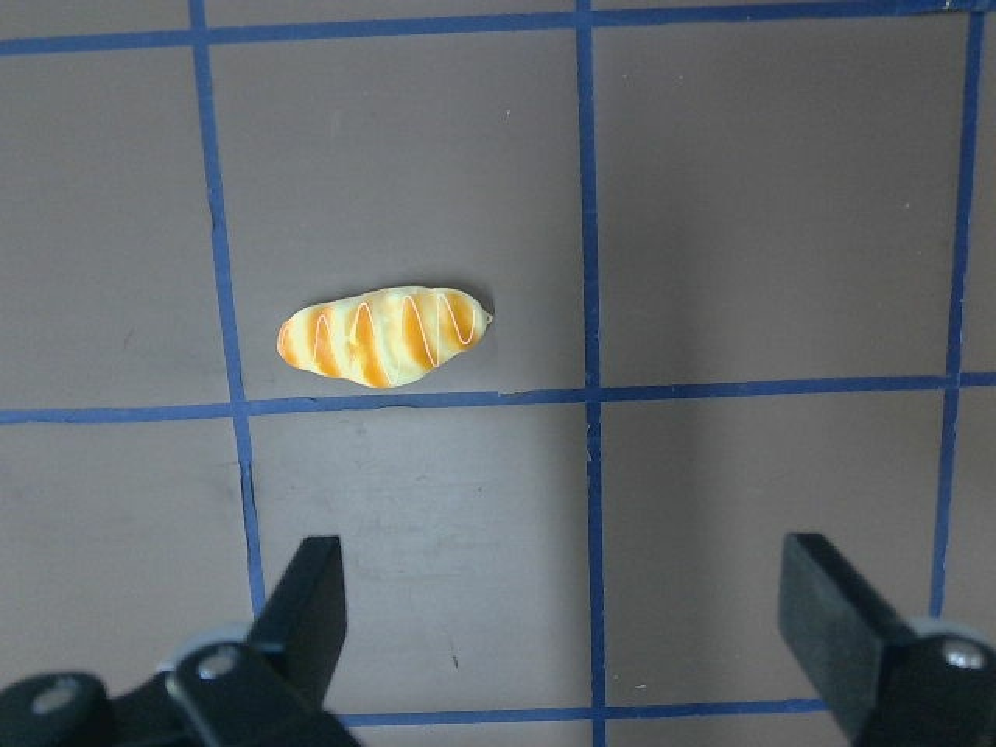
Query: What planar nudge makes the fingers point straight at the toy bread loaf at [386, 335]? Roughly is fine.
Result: Left by 94 millimeters; up by 0 millimeters
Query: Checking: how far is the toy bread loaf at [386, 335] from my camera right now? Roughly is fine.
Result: Around 448 millimeters
